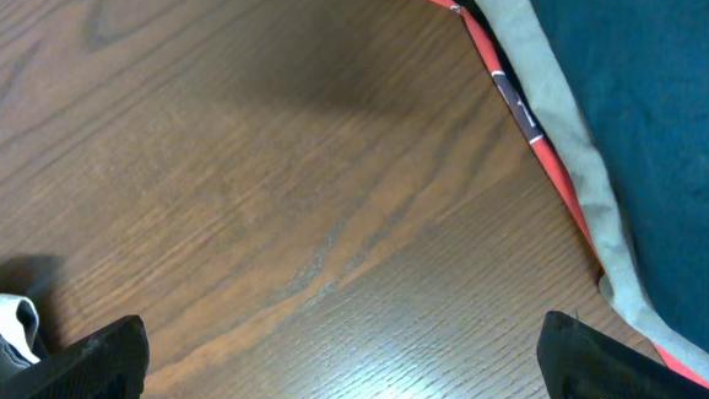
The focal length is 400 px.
Depth estimate for the point at 16,66, please. Answer in centimeters. Approx. 29.9 cm
Which is more close to camera, the point at 184,220 or the point at 626,251? The point at 626,251
How far from the camera would you say the point at 282,370 is in centimeters? Approx. 26.1 cm
